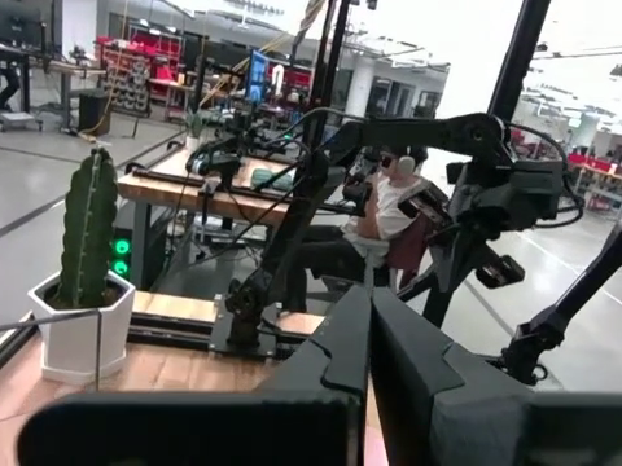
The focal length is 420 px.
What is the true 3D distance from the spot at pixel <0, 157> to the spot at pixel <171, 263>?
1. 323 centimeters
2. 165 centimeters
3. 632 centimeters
1
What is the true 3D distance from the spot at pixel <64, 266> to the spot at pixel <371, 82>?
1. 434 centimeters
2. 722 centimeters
1
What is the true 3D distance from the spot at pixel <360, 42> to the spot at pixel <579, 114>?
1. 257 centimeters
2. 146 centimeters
1
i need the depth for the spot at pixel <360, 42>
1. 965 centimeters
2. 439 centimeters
2
